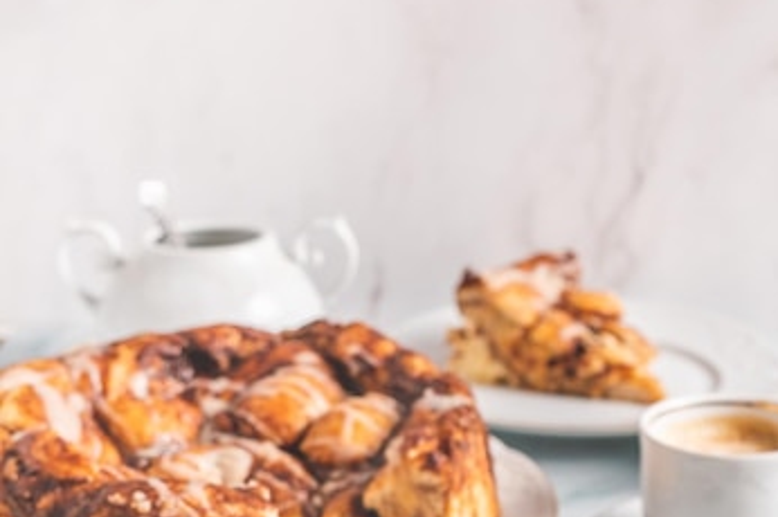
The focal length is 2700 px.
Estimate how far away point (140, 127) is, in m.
1.366
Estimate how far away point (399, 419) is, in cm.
104.4
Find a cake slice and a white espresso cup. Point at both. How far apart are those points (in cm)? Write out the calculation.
Cake slice: pixel (549, 333), depth ≈ 118.1 cm
White espresso cup: pixel (747, 484), depth ≈ 97.0 cm
Difference in the image plane ≈ 8.9 cm
Depth difference = 118.1 - 97.0 = 21.1 cm
Total distance = sqrt(difference in the image plane^2 + depth difference^2) = sqrt(8.9^2 + 21.1^2) = 22.9 cm
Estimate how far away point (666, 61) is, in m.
1.367
